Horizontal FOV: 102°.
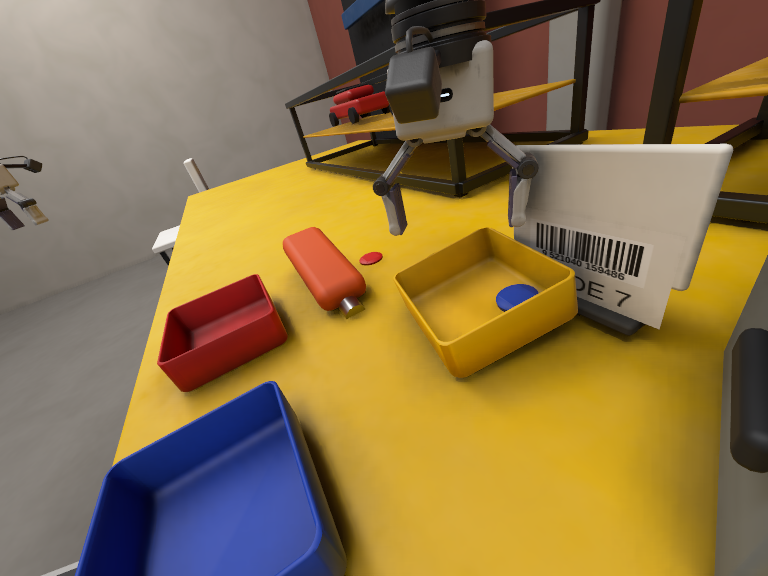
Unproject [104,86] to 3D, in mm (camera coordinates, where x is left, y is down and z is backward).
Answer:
(2693, -1941, -2992)

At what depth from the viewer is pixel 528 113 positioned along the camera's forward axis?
1820 millimetres

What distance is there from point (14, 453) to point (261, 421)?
2.06 metres

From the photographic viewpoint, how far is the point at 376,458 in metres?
0.22

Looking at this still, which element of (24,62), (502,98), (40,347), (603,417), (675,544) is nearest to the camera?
(675,544)

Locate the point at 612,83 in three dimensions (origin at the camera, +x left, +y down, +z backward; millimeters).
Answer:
(-1039, -930, -1412)

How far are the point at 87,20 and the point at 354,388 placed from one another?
4422 millimetres

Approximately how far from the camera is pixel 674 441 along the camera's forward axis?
7.22 inches

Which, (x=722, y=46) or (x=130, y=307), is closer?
(x=722, y=46)

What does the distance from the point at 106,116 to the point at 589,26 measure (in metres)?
4.16

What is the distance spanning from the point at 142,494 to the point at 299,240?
0.32 meters

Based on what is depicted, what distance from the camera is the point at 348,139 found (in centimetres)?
416.2

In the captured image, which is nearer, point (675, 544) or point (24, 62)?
point (675, 544)

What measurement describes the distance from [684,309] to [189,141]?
4.32 meters

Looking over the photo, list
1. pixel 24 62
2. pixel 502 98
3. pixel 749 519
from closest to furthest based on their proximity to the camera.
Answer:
pixel 749 519 < pixel 502 98 < pixel 24 62

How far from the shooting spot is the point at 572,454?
191 millimetres

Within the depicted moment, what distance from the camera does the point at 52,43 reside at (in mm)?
2750

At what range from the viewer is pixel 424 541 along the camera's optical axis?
0.564 ft

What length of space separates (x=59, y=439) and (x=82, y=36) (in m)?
3.51

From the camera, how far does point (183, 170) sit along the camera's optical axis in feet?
11.54

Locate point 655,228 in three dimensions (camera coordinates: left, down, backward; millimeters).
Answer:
(-175, -38, -201)

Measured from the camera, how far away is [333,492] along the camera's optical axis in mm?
206

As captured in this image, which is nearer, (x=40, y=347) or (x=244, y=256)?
(x=244, y=256)
